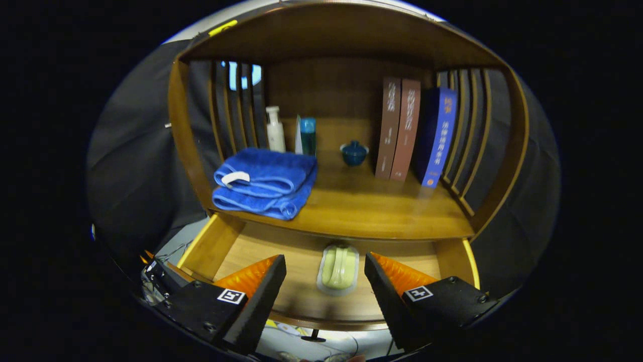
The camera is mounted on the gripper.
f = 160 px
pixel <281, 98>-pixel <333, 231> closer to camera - Pixel <333, 231>.
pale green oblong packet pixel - <338, 268>
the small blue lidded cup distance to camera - 15.6 in.
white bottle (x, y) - <275, 129>
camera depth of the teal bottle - 14.5 in.
